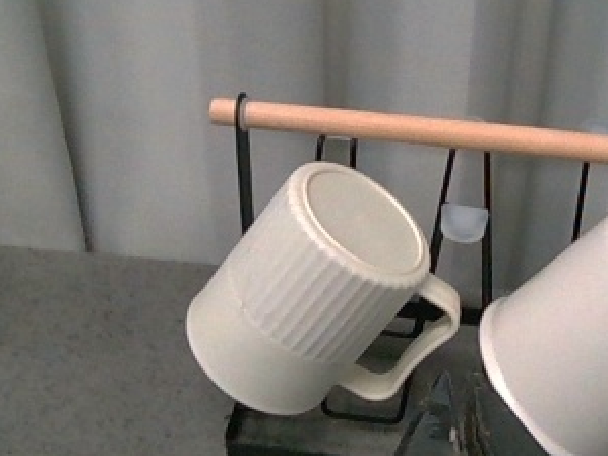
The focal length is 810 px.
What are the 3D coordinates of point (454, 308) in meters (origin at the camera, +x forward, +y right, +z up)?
(0.373, 0.070, -0.037)

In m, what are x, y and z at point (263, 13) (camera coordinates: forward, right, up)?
(0.476, -0.023, 0.126)

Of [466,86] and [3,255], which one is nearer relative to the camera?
[466,86]

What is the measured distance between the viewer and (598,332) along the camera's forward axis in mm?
318

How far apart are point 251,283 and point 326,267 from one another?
1.65 inches

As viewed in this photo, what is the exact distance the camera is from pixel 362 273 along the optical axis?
0.33 m

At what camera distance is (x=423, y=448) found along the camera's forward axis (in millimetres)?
82

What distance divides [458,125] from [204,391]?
0.23 meters

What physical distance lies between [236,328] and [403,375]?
0.291 feet

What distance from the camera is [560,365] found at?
33.2cm

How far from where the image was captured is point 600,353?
31.9cm

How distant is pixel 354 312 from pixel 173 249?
281mm

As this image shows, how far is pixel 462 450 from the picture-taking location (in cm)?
8.2

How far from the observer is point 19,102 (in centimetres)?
53.4

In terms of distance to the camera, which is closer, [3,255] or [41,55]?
[41,55]

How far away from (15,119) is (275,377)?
282mm

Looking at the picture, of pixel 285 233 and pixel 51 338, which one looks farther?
pixel 51 338

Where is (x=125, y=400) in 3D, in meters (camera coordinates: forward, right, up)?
(0.481, -0.103, -0.099)

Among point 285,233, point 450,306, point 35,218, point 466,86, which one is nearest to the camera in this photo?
point 285,233

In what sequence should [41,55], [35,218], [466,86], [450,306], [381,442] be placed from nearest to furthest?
[450,306]
[381,442]
[466,86]
[41,55]
[35,218]

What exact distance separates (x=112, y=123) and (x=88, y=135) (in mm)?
24

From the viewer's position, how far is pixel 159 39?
0.50 meters

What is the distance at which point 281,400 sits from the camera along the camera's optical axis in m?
0.38
